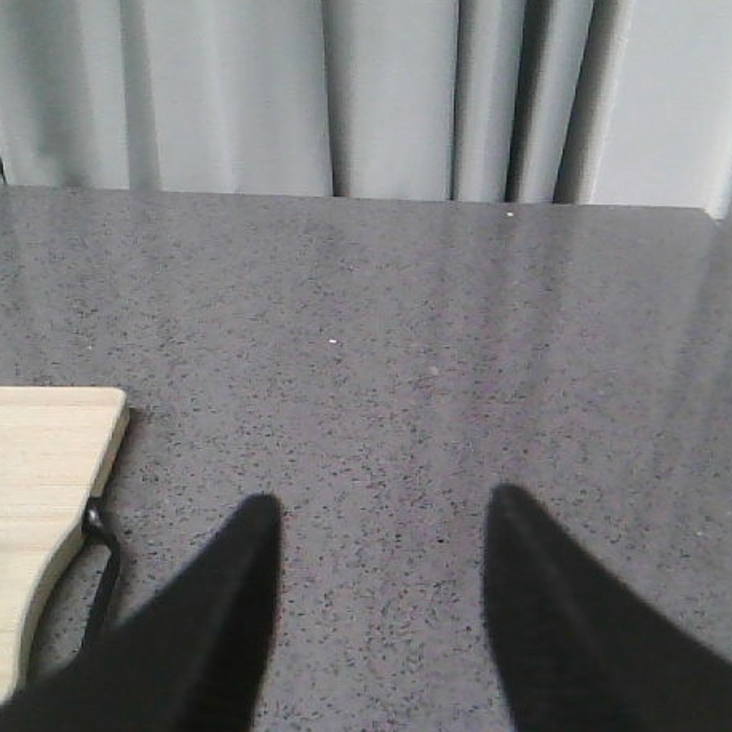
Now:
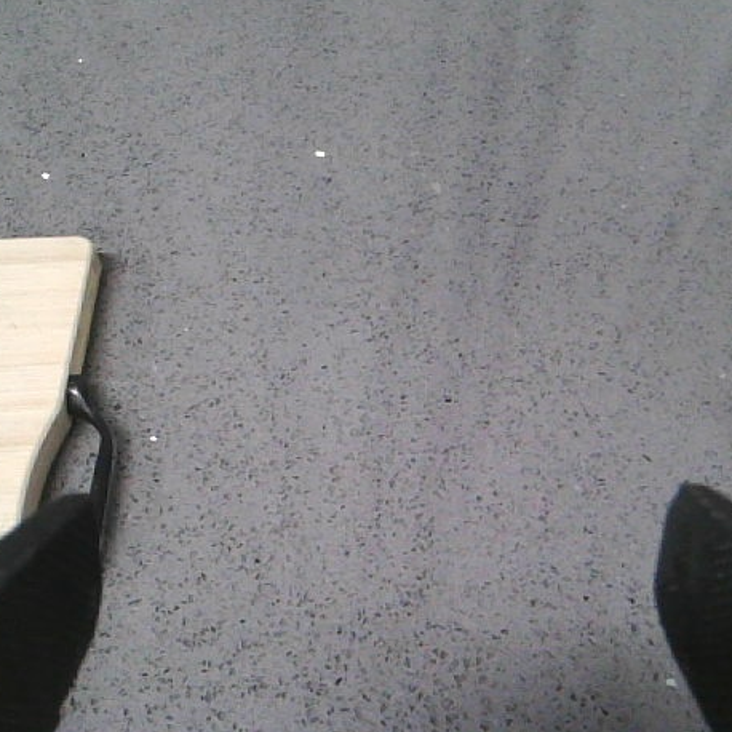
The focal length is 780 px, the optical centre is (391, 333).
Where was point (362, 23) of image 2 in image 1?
[374, 251]
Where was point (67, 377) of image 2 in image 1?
[88, 498]
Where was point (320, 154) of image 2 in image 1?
[332, 341]
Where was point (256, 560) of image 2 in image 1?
hidden
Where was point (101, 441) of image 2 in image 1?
[108, 561]
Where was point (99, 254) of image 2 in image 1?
[130, 408]
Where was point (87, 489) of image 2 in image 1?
[89, 601]
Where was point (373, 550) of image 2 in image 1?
[362, 670]
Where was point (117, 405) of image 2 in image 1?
[128, 530]
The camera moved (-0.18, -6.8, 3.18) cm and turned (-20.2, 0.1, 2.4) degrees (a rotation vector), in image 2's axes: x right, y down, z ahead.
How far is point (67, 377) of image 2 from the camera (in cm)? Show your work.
Same point in image 1: (88, 498)
Lens distortion: small
Corrected for the turn = (88, 498) rotated by (20.2, -0.1, -2.4) degrees = (92, 232)
Disparity in y = 232 − 377 = -145 px
Pixels from centre = 232 − 333 = -101 px
Depth = (focal length × move down − pixels from centre × move ahead) / disparity = (780 × (-6.8) − (-101) × 3.18) / (-145) = (-5304 − (-321.18)) / (-145) = -4982.82 / (-145) = 34.4 cm
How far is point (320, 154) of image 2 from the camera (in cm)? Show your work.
Same point in image 1: (332, 341)
Lens distortion: small
Corrected for the turn = (332, 341) rotated by (20.2, -0.1, -2.4) degrees = (321, 58)
Disparity in y = 58 − 154 = -96 px
Pixels from centre = 58 − 333 = -275 px
Depth = (focal length × move down − pixels from centre × move ahead) / disparity = (780 × (-6.8) − (-275) × 3.18) / (-96) = (-5304 − (-874.5)) / (-96) = -4429.5 / (-96) = 46.1 cm
